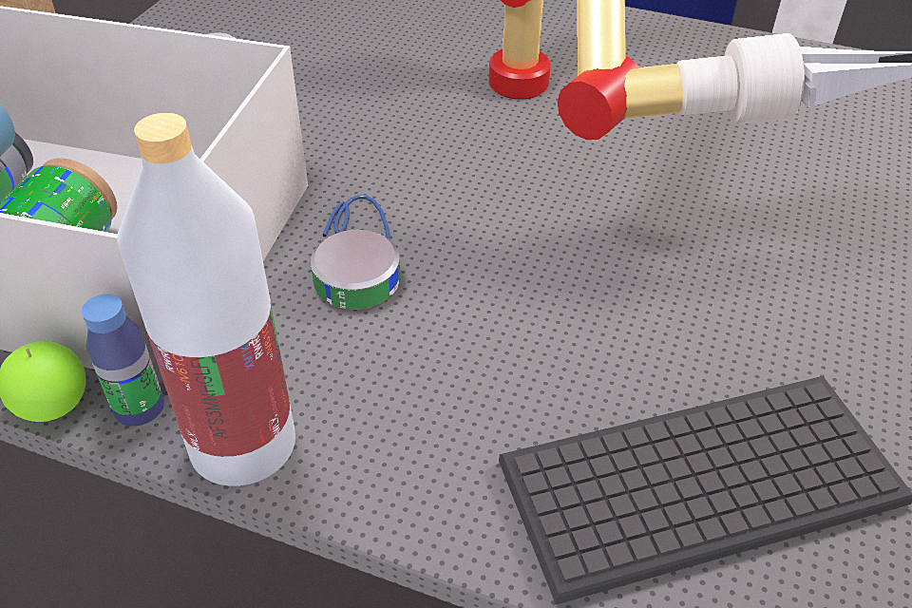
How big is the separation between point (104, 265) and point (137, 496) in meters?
1.228

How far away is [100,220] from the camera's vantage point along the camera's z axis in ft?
2.896

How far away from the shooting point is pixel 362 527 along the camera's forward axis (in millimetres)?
702

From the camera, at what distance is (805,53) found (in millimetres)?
842

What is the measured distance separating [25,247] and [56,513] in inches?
48.66

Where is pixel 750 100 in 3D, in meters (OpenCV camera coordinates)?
(0.264, -0.182, 0.812)

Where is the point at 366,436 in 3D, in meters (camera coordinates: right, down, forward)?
(-0.075, 0.111, 0.763)

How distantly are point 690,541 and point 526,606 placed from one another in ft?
0.432

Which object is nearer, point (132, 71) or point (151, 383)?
point (151, 383)

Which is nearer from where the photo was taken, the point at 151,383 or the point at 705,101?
the point at 151,383

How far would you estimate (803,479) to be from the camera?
71.7 cm

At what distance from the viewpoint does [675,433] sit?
2.452 ft

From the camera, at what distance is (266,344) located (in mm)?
651

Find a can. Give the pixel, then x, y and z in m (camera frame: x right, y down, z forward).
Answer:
(355, 269), at (-0.095, -0.033, 0.858)

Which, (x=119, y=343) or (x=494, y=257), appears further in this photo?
(x=494, y=257)

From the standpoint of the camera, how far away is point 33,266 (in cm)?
73.0

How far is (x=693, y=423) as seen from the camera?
75.5cm

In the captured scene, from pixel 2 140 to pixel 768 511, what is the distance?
769 mm
